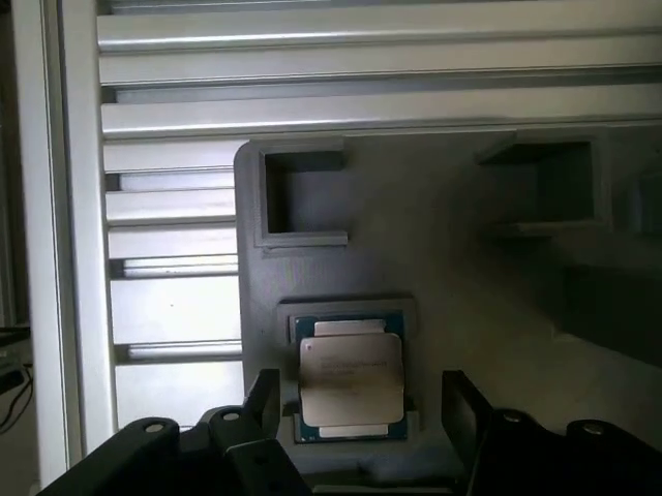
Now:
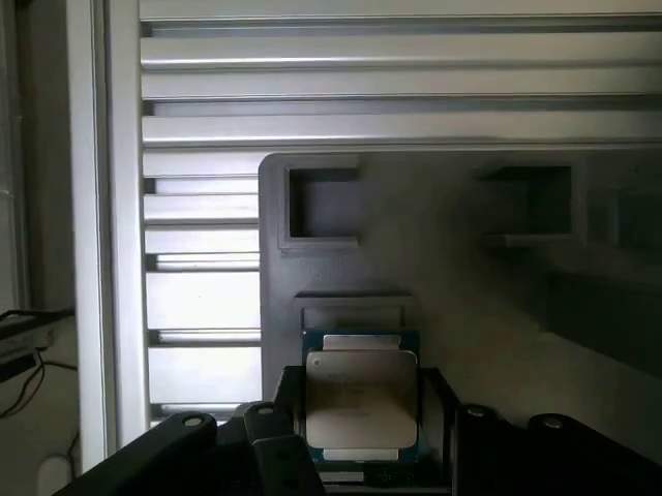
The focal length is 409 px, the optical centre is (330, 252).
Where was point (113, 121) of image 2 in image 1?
[69, 110]
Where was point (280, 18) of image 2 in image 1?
out of view
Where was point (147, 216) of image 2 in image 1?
[110, 216]
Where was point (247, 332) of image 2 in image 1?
[226, 344]
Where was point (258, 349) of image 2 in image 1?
[239, 363]
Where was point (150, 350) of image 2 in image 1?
[118, 368]
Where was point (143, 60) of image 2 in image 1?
[100, 41]
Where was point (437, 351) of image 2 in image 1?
[441, 359]
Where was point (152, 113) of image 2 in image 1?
[114, 100]
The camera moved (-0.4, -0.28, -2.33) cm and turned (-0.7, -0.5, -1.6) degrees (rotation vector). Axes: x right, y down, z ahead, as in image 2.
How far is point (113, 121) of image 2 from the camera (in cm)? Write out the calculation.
Match in image 1: (69, 110)
Lens distortion: small
With the camera's turn undone = (69, 110) rotated by (0.7, 0.5, 1.6) degrees = (77, 98)
Parallax in x = 77 - 113 = -36 px
Pixels from centre = 77 - 330 = -253 px
Depth = (focal length * move right - pixels from centre * move ahead) / parallax = (409 * (-0.4) - (-253) * (-2.33)) / (-36) = (-163.6 - 589.49) / (-36) = -753.09 / (-36) = 20.9 cm
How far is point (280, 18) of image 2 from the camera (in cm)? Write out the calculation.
Match in image 1: out of view, so can't triangulate
Depth ~ 20.4 cm
